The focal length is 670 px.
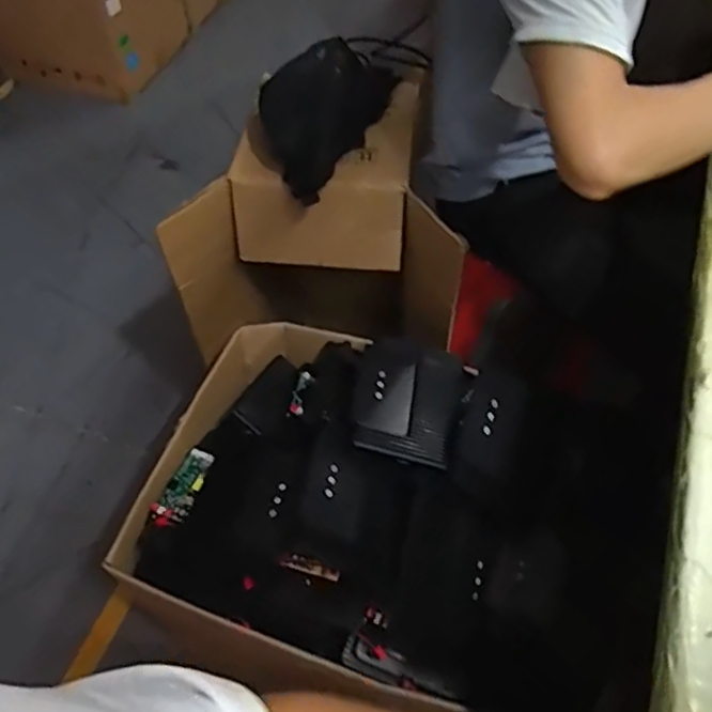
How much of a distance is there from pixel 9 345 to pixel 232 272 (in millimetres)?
1164

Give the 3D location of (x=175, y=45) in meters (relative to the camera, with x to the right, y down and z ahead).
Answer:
(-0.592, -1.021, 2.197)

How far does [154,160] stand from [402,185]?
1.224 meters

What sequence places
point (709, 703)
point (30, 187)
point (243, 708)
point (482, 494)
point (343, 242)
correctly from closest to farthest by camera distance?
point (243, 708), point (709, 703), point (482, 494), point (343, 242), point (30, 187)

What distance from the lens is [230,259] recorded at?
1030 mm

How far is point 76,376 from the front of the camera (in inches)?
56.68

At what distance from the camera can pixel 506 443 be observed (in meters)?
0.787

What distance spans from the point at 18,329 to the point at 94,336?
22.95 inches

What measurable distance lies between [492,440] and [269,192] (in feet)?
1.527

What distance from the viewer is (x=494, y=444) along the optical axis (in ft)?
2.583

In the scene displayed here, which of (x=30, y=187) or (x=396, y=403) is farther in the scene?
(x=30, y=187)

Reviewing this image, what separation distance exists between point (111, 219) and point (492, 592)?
1.668m

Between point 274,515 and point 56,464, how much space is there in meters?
0.739

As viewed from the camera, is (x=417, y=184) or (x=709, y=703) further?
(x=417, y=184)

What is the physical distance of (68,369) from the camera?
4.771 ft

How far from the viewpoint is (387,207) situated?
0.955 metres

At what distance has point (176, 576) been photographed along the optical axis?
80.0 cm

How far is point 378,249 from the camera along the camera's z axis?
3.262ft

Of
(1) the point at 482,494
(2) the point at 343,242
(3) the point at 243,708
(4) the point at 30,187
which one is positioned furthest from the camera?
(4) the point at 30,187

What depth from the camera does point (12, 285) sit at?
6.404ft

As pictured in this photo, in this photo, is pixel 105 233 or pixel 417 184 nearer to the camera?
pixel 417 184

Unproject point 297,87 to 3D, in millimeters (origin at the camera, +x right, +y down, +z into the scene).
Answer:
(-85, -392, 975)

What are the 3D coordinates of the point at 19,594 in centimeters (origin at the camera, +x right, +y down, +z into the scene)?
(-59.5, 42.3, 118.2)
